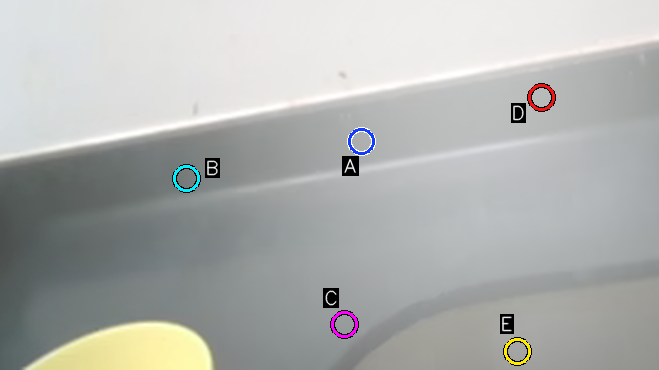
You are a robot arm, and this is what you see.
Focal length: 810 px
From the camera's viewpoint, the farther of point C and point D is point D.
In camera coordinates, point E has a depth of 32.2 cm.
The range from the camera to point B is 53.9 cm.
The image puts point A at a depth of 50.4 cm.
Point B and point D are 23.4 cm apart.
